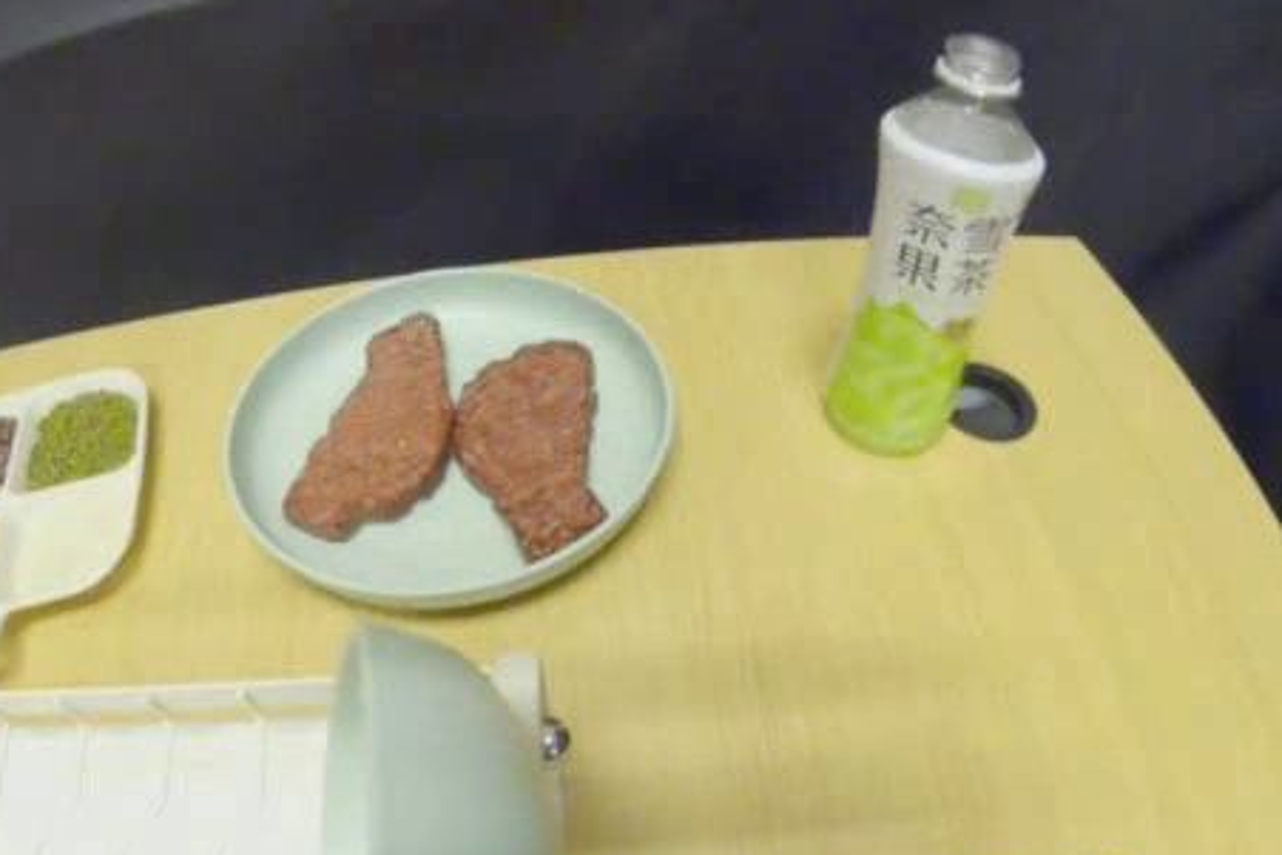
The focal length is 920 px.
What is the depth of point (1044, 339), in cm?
43.4
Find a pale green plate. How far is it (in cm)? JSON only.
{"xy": [427, 563], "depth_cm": 38.2}
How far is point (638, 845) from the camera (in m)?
0.311
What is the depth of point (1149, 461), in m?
0.384
